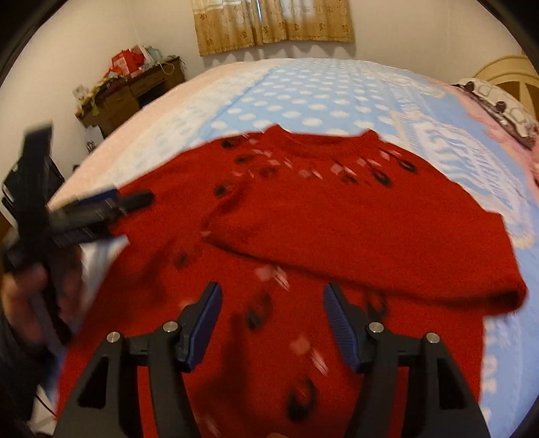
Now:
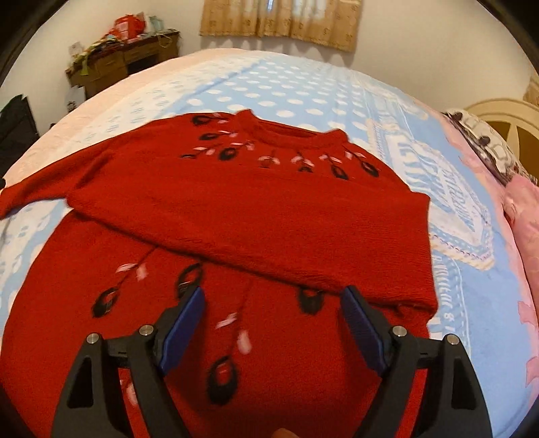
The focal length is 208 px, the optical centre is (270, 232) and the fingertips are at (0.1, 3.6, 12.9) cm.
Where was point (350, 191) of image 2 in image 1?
[396, 193]
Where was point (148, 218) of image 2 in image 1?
[202, 249]
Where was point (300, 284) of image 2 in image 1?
[365, 292]
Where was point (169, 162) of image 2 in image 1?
[210, 191]
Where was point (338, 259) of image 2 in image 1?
[397, 263]
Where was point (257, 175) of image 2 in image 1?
[303, 193]
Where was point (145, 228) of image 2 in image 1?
[201, 258]
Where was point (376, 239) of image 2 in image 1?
[429, 239]
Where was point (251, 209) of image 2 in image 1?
[306, 228]
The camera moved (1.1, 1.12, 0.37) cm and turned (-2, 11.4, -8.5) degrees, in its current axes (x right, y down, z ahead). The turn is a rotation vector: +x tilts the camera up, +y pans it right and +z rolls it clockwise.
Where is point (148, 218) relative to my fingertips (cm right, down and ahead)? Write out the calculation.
Same point in image 1: (202, 249)
Lens distortion: too large to triangulate
Depth by eye ≈ 14.8 cm
Right of the camera ≈ -10.0 cm
Down from the camera ≈ -1.1 cm
From the fingertips = (right, down, depth) − fingertips = (-10.0, -1.1, 14.8) − (0.1, 3.6, 12.9) = (-10.1, -4.7, 1.9) cm
Between the fingers? no
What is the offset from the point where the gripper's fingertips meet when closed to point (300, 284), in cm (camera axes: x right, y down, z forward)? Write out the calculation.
Same point in image 1: (365, 292)
Lens distortion: too large to triangulate
Depth by eye ≈ 13.5 cm
Right of the camera = (x − centre x) × depth ÷ focal length = (300 − 270) × 13.5 ÷ 208 = 1.9 cm
Down from the camera = (y − centre y) × depth ÷ focal length = (284 − 232) × 13.5 ÷ 208 = 3.4 cm
From the fingertips = (right, down, depth) − fingertips = (1.9, 3.4, 13.5) − (0.1, 3.6, 12.9) = (1.8, -0.2, 0.6) cm
Between the fingers? maybe
